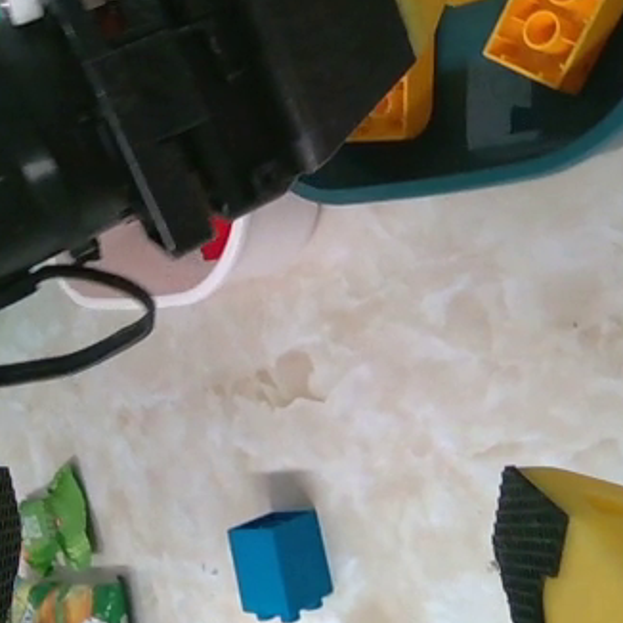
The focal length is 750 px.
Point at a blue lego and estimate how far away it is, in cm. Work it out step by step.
Position in the image: (281, 566)
Endpoints: (238, 576), (326, 558)
Size in the image = sqrt((326 - 238)**2 + (576 - 558)**2) = 90 px
Actual size ~ 4.2 cm
Depth = focal length * actual size / size in the image = 750 * 4.2 / 90 = 35.0 cm
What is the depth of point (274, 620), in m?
0.39
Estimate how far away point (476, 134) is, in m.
0.30
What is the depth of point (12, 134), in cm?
15.6
